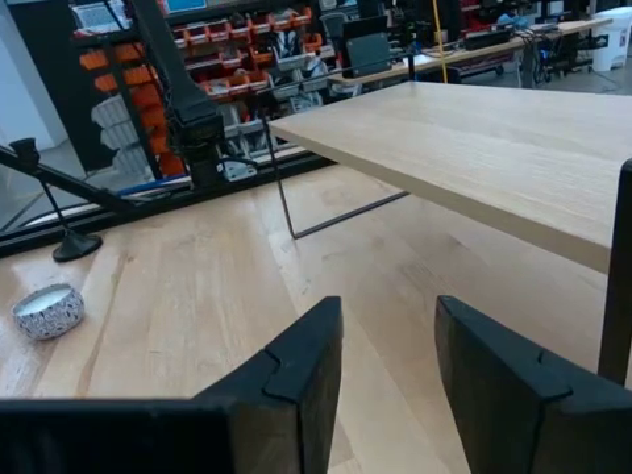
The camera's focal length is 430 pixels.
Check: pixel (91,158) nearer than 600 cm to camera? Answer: yes
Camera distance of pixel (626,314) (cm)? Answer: 14.4 cm
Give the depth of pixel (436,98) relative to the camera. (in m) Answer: 0.413 m
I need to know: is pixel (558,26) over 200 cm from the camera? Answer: yes
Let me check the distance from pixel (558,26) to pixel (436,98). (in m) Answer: 3.233 m
